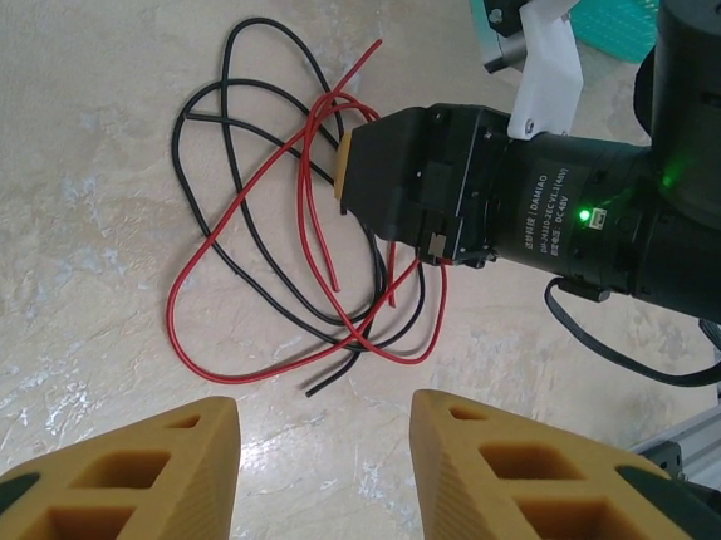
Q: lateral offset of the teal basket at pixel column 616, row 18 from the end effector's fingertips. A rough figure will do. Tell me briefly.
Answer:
Best guess: 234 mm to the right.
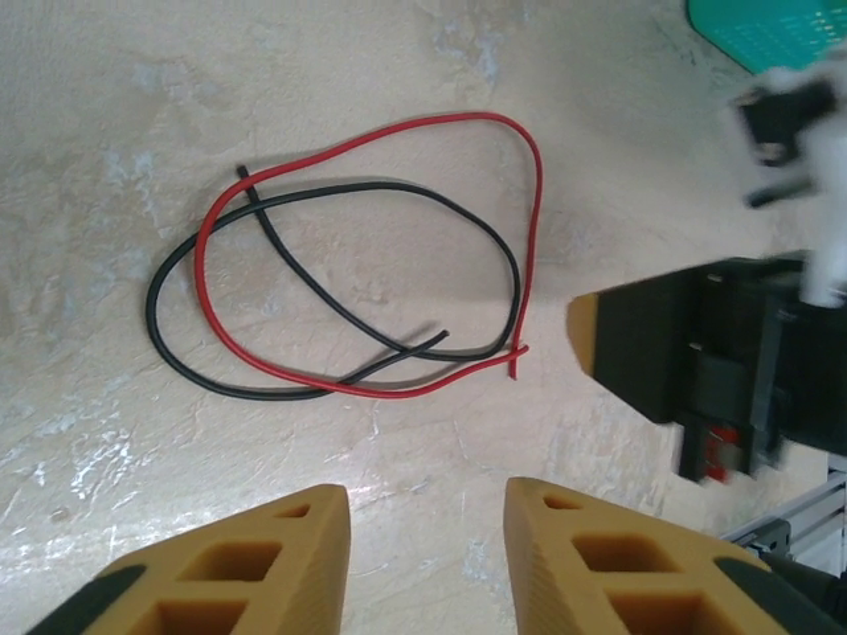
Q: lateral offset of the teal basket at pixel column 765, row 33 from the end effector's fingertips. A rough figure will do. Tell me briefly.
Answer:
Best guess: 235 mm to the right.
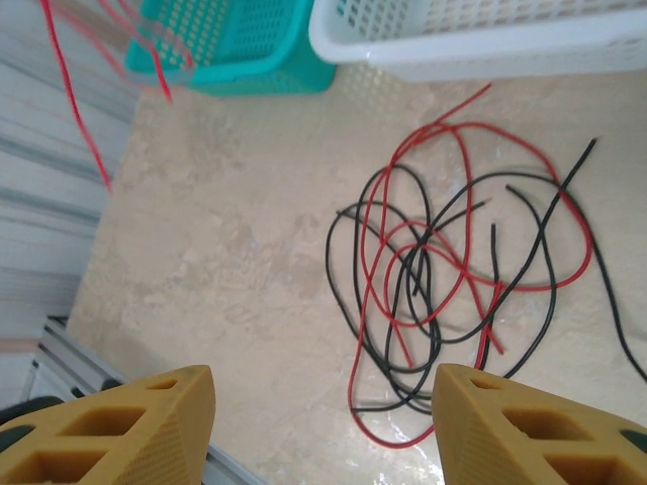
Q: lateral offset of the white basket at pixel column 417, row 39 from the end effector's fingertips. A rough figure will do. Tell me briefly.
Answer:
Best guess: 59 mm to the right.
